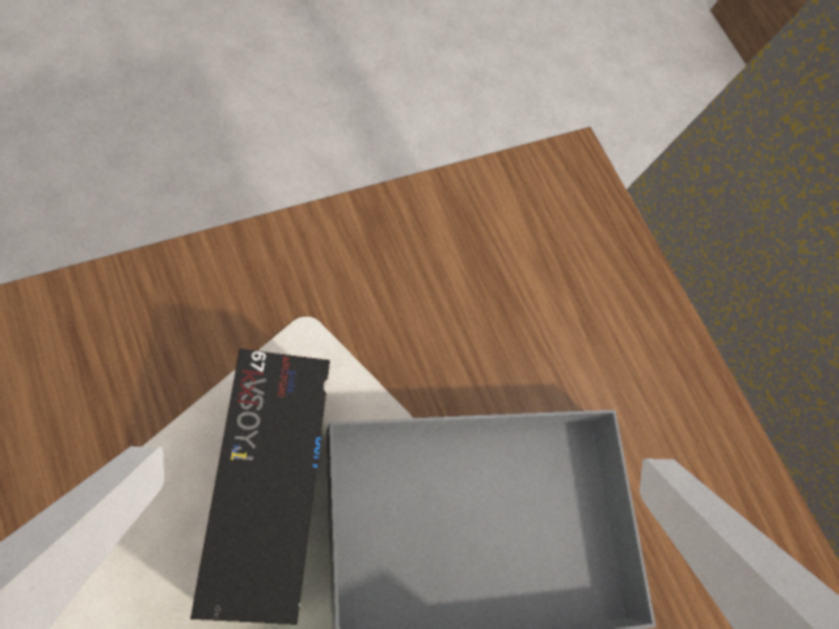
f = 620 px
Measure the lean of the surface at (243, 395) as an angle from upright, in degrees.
90°
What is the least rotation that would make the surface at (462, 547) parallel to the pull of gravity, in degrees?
90°
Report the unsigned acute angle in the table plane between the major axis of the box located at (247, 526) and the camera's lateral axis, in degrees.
86°
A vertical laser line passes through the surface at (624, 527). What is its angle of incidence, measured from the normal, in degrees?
90°
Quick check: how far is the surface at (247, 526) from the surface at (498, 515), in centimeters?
16 centimeters
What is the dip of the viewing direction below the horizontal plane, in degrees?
66°
